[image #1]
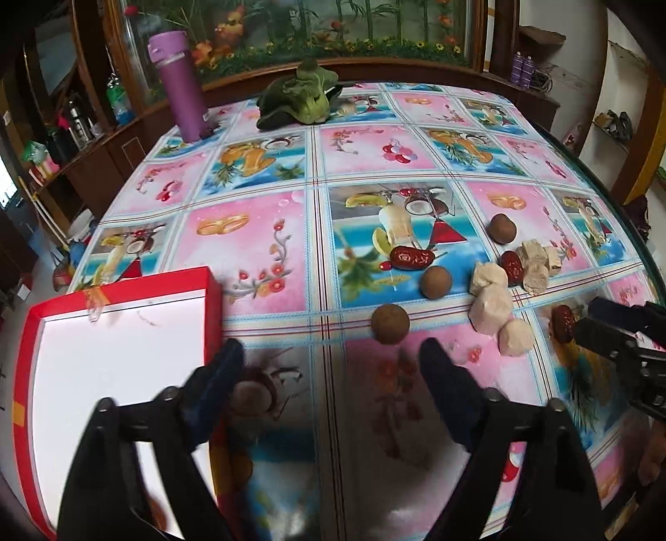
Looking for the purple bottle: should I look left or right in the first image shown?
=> left
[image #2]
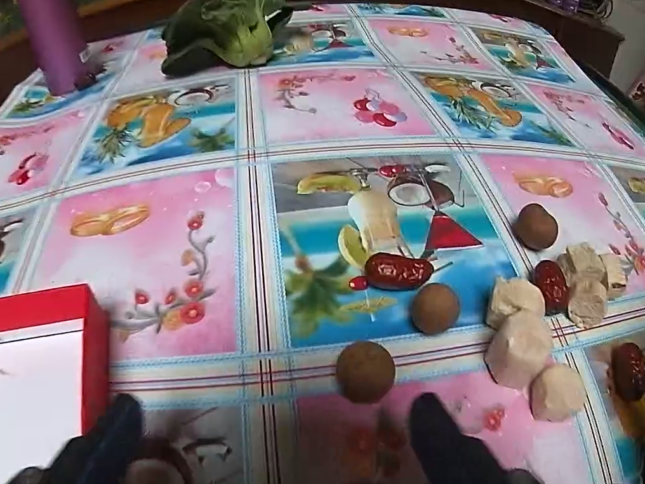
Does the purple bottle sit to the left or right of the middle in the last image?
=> left
